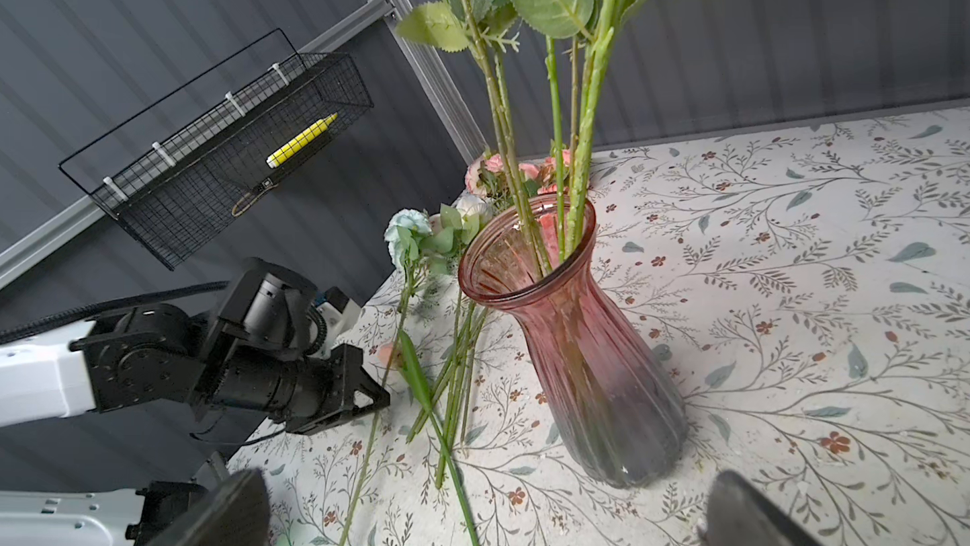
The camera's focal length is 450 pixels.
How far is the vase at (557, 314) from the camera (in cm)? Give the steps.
Physical span ~ 21.9 cm
Endpoints: (510, 211), (636, 485)
Apparent span = sqrt((636 - 510)**2 + (485 - 211)**2) = 302 px
Depth = focal length * physical span / apparent span = 450 * 21.9 / 302 = 32.6 cm
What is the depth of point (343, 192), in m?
0.86
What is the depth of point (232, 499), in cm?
8.1
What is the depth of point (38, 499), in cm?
37.5
